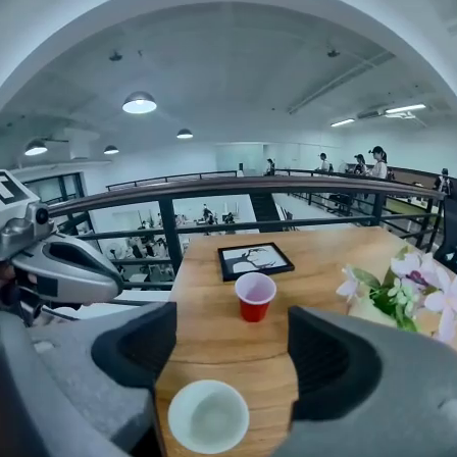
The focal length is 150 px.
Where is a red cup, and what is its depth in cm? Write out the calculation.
Position in the image: (256, 289)
Endpoints: (255, 272), (255, 321)
Apparent span = 321 - 272 = 49 px
Physical span ~ 9.5 cm
Depth = focal length * physical span / apparent span = 150 * 9.5 / 49 = 29.1 cm
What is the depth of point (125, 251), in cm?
513.9
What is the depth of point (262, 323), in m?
0.270
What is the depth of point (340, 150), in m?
5.205
